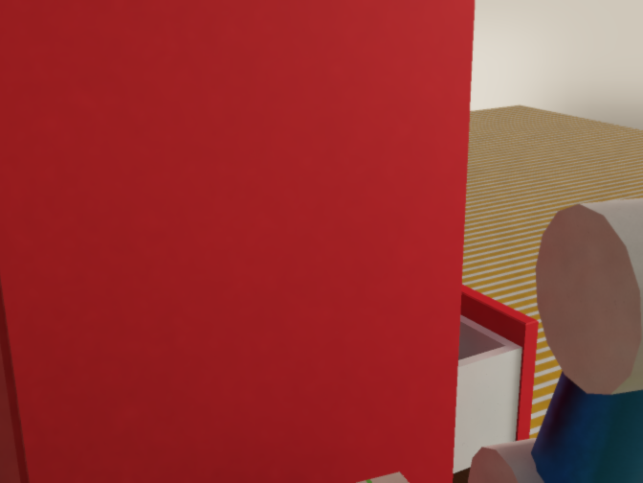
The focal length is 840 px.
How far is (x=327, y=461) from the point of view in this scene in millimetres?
505

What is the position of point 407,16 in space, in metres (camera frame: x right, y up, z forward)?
(0.045, 0.119, 0.447)

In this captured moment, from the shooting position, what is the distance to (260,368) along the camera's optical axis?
461 mm

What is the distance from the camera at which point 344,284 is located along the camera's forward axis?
47.5cm

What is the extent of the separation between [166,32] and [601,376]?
23.9 centimetres

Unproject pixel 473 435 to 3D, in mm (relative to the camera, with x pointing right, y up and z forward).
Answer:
(106, -136, 590)

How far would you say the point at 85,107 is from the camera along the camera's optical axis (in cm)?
37.3

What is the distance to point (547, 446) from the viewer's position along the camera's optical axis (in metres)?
0.404

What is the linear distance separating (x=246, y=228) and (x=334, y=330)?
0.087 metres

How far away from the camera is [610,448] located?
1.223 ft

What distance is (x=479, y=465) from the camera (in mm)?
455

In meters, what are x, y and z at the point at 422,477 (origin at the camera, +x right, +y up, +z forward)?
(0.066, -0.154, 0.551)

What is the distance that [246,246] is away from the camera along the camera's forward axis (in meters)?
0.435

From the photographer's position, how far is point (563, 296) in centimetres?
35.4

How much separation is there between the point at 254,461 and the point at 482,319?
0.225m
